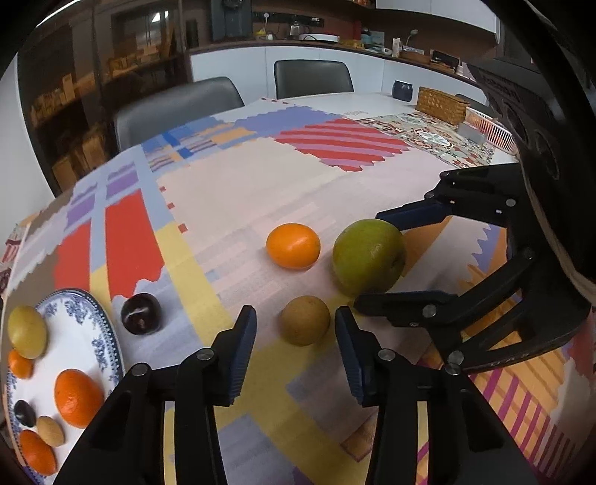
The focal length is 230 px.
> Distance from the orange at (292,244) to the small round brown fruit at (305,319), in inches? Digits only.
2.0
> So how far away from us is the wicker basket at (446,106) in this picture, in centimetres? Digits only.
51.9
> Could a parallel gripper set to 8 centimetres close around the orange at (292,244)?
yes
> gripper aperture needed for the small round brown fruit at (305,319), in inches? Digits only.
1.1
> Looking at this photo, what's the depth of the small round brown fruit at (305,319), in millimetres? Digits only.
117
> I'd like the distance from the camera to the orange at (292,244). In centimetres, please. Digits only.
14.8
